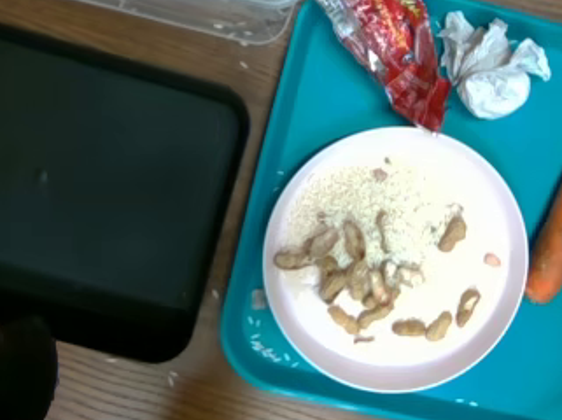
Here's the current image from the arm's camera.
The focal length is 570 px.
If the wrist camera were aimed at the carrot @ (554, 251), which way should it pan to aim at the red wrapper @ (370, 2), left or right? Answer in JSON.
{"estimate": "left"}

To bring the black tray @ (4, 153) to the middle of the view, should the viewport pan left or right? Answer in JSON.
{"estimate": "left"}

To centre the red wrapper @ (370, 2) in a zoomed-in view, which direction should the view window pan, right or left? Answer in JSON.
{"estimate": "right"}

